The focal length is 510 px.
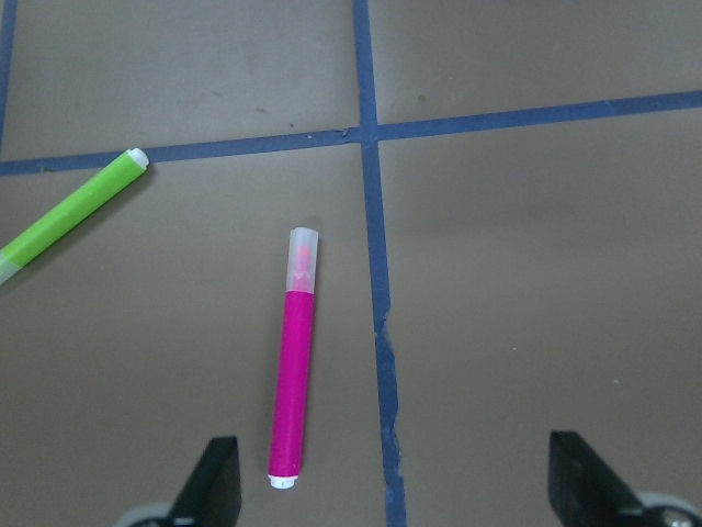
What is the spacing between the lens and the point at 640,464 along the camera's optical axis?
0.800ft

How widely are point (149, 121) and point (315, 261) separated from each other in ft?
0.469

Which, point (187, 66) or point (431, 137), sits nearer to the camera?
point (431, 137)

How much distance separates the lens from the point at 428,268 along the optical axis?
27.7cm

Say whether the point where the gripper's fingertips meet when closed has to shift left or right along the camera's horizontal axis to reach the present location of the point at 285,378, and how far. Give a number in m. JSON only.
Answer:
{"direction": "left", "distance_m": 0.048}

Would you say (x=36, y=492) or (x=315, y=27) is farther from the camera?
(x=315, y=27)

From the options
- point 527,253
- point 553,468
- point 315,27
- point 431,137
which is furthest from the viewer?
point 315,27

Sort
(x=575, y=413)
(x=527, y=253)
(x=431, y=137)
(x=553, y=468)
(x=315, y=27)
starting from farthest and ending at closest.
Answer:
(x=315, y=27)
(x=431, y=137)
(x=527, y=253)
(x=575, y=413)
(x=553, y=468)

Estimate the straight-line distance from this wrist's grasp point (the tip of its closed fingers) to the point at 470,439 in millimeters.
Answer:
110

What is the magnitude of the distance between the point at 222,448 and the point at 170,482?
15.7 centimetres

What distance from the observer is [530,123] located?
289 mm

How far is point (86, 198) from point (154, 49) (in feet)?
0.357

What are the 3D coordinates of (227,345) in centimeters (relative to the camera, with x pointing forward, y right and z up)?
(28.0, -7.2, -4.7)

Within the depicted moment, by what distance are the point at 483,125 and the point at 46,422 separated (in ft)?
0.975

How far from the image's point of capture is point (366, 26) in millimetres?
315

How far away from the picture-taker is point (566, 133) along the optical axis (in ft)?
0.937

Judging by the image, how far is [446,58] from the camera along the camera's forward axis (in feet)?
0.998

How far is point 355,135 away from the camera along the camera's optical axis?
0.983 feet

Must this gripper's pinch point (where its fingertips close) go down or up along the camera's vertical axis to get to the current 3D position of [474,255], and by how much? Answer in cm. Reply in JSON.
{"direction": "up", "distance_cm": 6.3}

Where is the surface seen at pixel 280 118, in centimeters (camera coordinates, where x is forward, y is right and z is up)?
(30.7, -4.7, 8.6)

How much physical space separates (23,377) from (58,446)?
46 mm

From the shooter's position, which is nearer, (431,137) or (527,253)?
(527,253)

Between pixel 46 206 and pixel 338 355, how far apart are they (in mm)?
203

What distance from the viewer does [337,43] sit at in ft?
1.032

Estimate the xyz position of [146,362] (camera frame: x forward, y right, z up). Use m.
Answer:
(0.282, -0.118, -0.057)

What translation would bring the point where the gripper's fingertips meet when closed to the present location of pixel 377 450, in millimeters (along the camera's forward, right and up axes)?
(99, 0, -37)

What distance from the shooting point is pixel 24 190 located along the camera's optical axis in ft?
1.035
